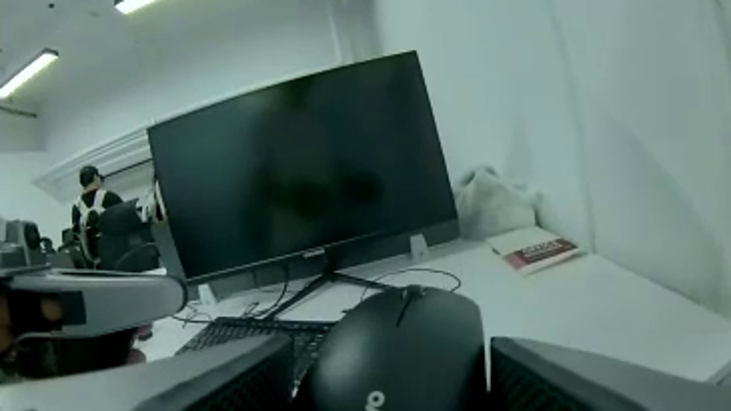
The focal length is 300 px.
Query: Planning a pinch grasp: is the monitor located at 321,163 narrower than the 80 cm finger gap?
[A] No
[B] Yes
Result: B
Query: I'm trying to figure out if the monitor located at 321,163 or the keyboard is closer to the camera. Which?
[A] the keyboard
[B] the monitor
Result: A
Query: I'd like to know the distance between the keyboard located at 307,335 and the monitor located at 321,163.
[A] 31.0 cm
[B] 17.1 cm
Result: A
